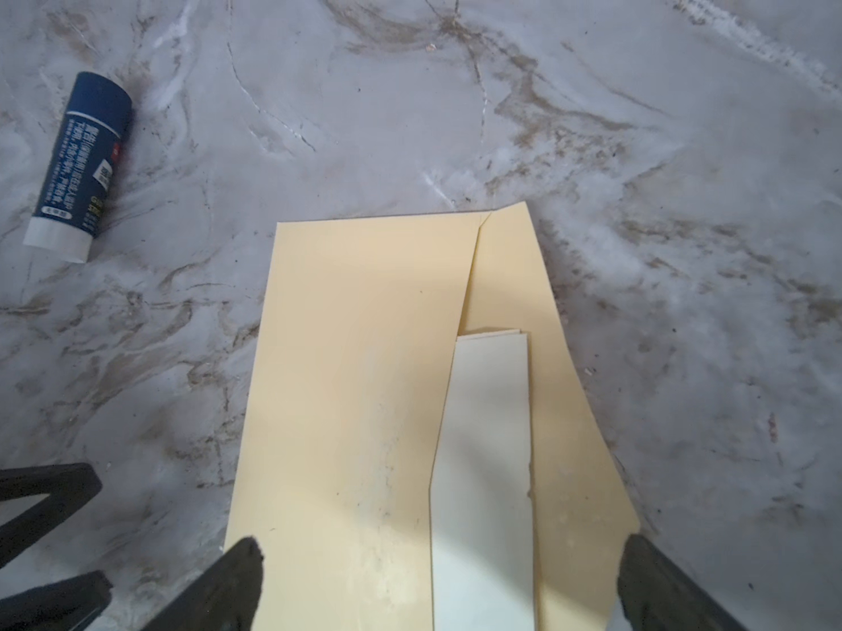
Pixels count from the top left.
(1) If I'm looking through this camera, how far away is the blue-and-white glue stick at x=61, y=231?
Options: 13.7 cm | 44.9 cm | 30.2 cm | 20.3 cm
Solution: 20.3 cm
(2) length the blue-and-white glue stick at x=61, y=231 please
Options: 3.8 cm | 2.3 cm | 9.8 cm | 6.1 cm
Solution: 9.8 cm
